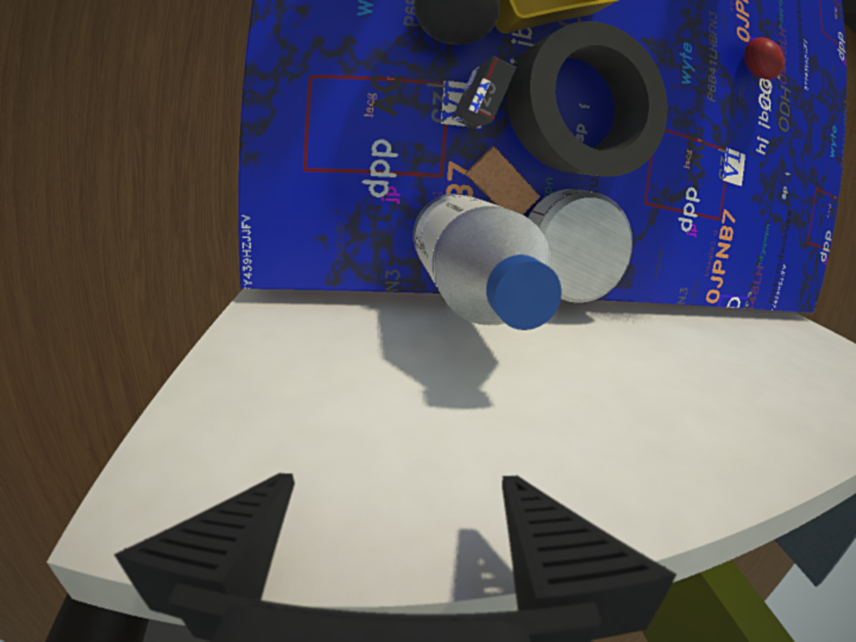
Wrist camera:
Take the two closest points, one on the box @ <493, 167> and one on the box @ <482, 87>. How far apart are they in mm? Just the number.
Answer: 20
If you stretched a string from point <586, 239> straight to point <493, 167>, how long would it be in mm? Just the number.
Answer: 85
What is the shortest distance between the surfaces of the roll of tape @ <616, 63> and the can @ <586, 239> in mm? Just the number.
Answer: 12
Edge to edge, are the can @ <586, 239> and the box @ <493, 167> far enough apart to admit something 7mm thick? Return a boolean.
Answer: false
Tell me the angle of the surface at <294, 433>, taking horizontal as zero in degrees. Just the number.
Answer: 90
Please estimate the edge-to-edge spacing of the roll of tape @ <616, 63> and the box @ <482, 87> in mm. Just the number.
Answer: 11
